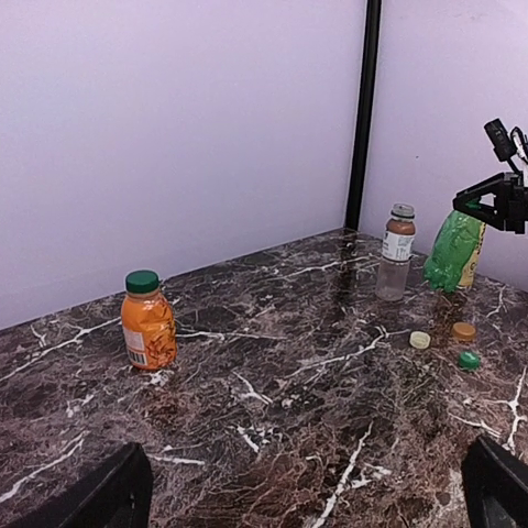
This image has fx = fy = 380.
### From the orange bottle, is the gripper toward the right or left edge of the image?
Right

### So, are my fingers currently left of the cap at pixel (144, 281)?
No

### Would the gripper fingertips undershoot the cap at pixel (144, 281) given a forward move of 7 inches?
Yes

